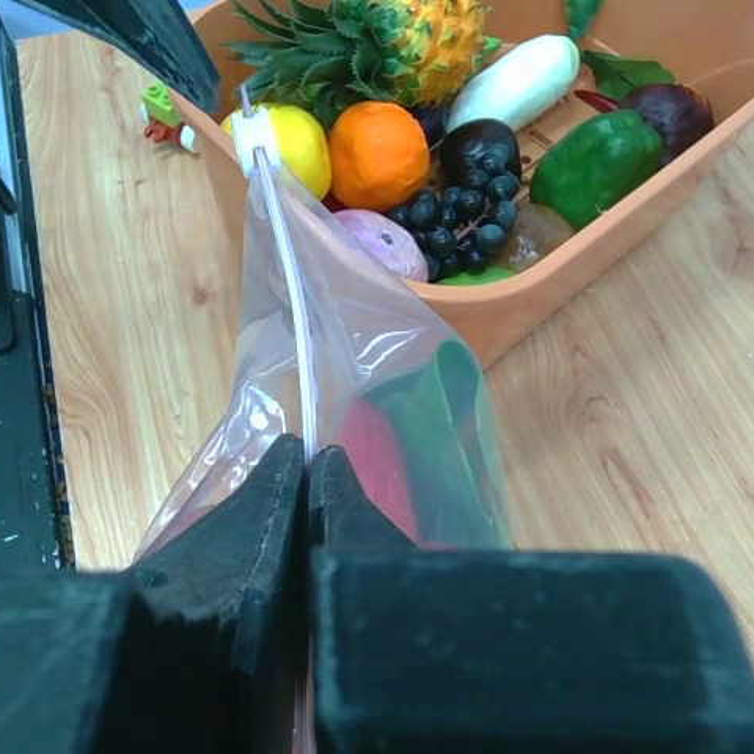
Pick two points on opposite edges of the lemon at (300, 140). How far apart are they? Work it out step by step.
Physical span ≈ 6.0 cm
Edge pixels: (282, 103), (326, 192)
Apparent span = sqrt((326 - 282)^2 + (192 - 103)^2) = 99 px
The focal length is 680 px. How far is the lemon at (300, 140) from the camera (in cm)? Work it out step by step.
Distance = focal length * physical span / apparent span = 680 * 6.0 / 99 = 41.2 cm
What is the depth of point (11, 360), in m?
0.487
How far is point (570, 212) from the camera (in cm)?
48.9
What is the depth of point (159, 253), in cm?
53.6
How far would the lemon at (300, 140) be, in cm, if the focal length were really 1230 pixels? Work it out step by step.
Distance = focal length * physical span / apparent span = 1230 * 6.0 / 99 = 74.5 cm
